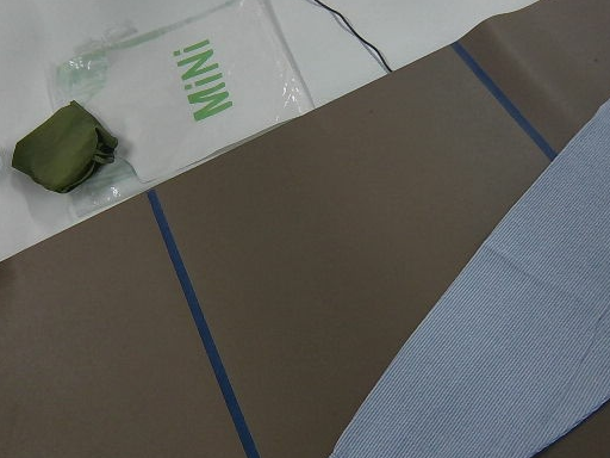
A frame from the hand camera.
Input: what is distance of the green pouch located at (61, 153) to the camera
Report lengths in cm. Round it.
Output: 75 centimeters.
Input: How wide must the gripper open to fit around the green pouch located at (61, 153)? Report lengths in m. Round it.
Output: 0.11 meters.
